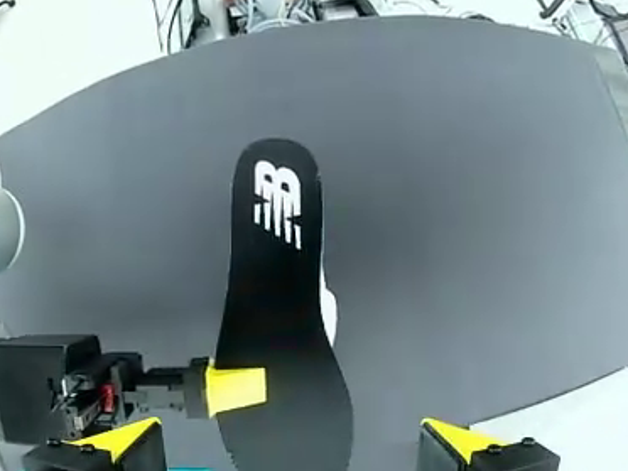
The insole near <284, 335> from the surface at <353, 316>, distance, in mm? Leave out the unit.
281
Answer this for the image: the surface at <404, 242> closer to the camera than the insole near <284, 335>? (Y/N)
N
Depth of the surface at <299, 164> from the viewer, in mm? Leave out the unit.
235
